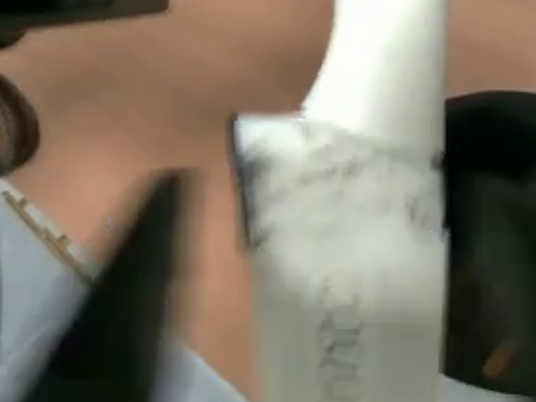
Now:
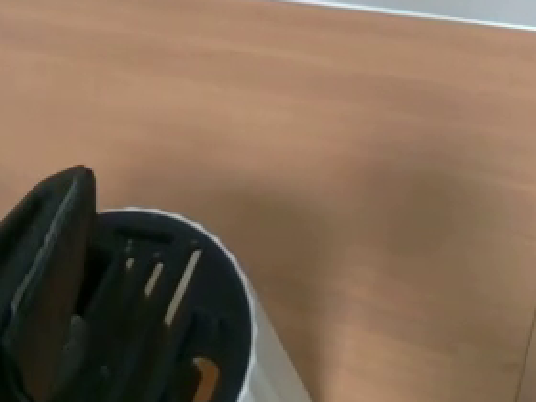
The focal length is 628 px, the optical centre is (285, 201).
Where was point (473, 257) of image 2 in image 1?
out of view
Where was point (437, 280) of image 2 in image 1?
out of view
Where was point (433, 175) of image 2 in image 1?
out of view
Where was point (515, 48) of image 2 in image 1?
out of view
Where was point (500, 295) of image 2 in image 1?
out of view
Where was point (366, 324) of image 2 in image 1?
out of view
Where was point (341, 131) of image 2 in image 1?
out of view
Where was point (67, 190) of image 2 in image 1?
on the gripper
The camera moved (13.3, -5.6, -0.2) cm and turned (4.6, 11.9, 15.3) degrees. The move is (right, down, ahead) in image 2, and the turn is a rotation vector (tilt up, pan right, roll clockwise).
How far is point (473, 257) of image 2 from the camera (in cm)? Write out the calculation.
Same point in image 1: out of view, so can't triangulate
Depth by eye ≈ 47.2 cm
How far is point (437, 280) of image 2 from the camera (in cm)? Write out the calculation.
Same point in image 1: out of view, so can't triangulate
Depth by eye ≈ 46.5 cm
